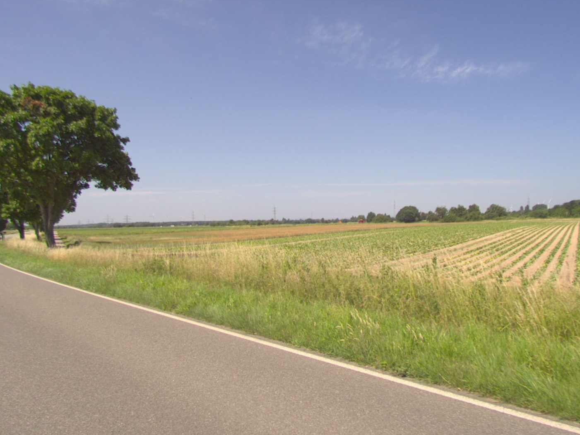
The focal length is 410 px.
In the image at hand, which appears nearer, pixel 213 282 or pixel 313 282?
pixel 313 282

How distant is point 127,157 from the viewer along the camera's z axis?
27013 millimetres

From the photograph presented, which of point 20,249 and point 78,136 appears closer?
point 78,136

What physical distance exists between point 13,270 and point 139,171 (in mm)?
12737

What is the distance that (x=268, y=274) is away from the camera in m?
9.09

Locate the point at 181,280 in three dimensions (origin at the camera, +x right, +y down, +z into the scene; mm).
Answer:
(-2373, 1347, 9126)

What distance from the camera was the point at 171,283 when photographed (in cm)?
979

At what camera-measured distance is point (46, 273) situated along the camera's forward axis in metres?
14.4

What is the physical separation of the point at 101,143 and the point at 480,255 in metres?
26.9

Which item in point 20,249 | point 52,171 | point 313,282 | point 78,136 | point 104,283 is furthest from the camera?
point 20,249

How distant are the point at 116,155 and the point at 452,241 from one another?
35.0 metres

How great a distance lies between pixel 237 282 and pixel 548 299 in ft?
19.5

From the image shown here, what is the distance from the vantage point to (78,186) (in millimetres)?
27939

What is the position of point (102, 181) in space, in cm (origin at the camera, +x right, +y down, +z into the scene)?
(-1406, -264, 3157)

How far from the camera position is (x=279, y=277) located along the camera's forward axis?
27.7 feet

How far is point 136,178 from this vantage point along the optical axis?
28.7m

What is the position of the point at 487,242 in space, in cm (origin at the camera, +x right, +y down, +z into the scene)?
(2126, 260, 4351)

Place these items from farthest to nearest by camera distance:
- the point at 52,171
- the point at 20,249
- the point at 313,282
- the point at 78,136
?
the point at 20,249
the point at 78,136
the point at 52,171
the point at 313,282

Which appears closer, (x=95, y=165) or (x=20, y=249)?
(x=95, y=165)

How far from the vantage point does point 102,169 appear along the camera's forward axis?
26.5 meters

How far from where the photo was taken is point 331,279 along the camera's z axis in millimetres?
7921

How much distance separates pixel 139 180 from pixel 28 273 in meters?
13.8

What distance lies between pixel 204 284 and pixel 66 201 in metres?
25.5
